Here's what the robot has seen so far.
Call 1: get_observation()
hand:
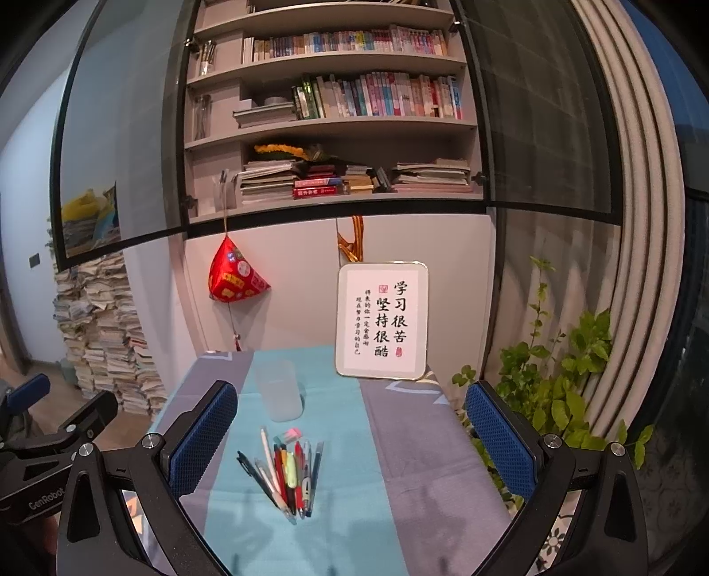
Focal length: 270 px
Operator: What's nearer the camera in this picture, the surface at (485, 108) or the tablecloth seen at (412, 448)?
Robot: tablecloth seen at (412, 448)
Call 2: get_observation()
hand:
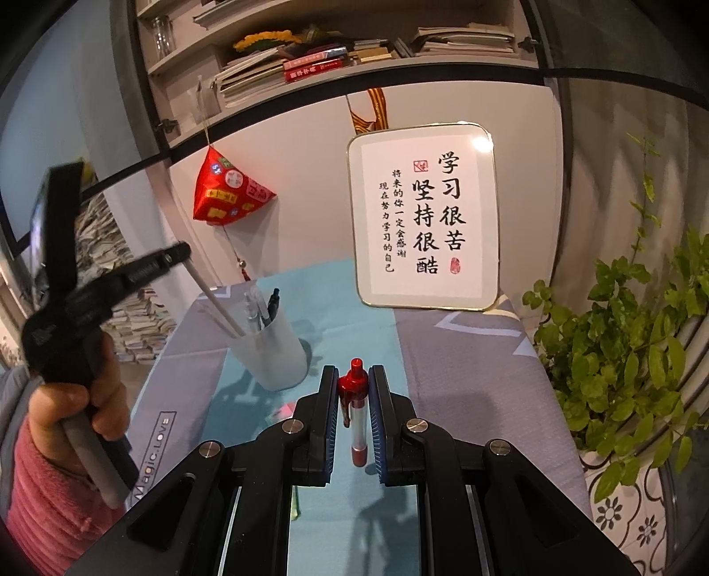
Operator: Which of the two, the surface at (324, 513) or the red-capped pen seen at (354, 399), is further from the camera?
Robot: surface at (324, 513)
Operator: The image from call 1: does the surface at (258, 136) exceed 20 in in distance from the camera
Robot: Yes
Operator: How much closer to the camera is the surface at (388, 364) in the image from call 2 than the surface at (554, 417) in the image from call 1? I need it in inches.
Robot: 6.7
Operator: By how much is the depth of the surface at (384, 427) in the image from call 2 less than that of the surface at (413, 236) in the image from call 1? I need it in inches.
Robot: 29.3
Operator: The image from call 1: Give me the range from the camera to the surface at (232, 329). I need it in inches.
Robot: 35.0
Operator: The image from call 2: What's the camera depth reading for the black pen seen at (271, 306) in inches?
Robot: 9.8
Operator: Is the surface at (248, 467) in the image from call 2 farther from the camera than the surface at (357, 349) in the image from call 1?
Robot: No
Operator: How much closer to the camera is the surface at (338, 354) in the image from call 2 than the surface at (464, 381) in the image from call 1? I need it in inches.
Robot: 16.7
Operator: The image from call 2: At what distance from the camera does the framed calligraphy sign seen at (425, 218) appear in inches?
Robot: 12.6
